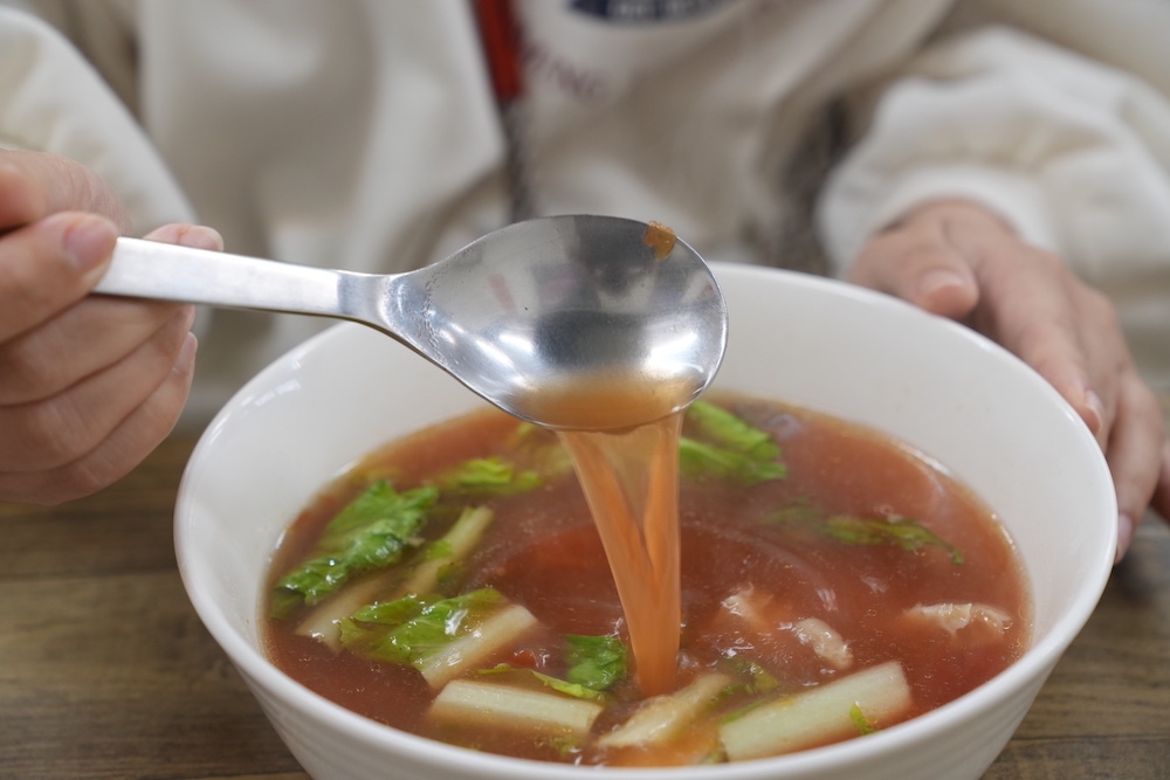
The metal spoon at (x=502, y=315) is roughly 3.9 centimetres across.
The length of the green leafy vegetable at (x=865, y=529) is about 4.6 centimetres.
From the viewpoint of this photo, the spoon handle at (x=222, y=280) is 31.4 centimetres away.
